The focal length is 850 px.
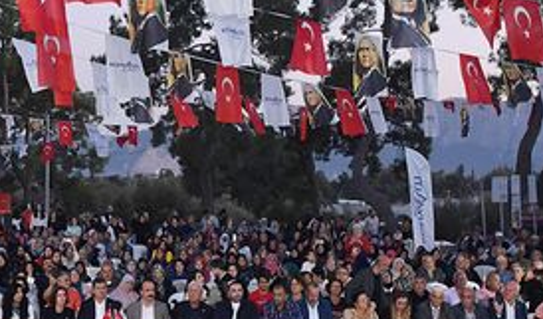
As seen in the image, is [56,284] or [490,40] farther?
[490,40]

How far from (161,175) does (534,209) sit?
29.4m

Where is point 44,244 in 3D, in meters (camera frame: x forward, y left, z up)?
(19.55, 5.35, -2.01)

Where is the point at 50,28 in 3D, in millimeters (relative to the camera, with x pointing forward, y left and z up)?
(13429, 3538, 2107)

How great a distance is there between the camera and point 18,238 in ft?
70.7

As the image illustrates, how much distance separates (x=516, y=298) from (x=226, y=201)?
41675 mm

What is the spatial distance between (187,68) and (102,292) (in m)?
14.7

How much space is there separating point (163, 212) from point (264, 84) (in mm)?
24776

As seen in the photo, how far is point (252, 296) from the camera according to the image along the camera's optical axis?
490 inches

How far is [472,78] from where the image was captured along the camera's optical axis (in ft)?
69.5

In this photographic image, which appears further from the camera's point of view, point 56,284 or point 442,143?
point 442,143

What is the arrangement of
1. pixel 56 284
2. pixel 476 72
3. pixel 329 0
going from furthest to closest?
pixel 476 72 > pixel 329 0 > pixel 56 284

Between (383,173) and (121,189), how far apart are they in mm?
18998

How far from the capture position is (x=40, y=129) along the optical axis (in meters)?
34.0

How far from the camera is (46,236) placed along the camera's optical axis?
71.9 feet

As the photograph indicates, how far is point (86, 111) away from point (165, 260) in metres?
27.1

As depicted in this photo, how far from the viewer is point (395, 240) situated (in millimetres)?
19706

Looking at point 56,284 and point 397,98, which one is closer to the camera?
point 56,284

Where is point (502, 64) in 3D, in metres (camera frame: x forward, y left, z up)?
(24.49, -6.15, 2.54)

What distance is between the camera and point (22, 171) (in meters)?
43.6

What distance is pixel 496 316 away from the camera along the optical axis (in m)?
11.7

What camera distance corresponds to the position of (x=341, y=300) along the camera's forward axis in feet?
39.8

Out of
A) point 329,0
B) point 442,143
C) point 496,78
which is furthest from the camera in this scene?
point 442,143
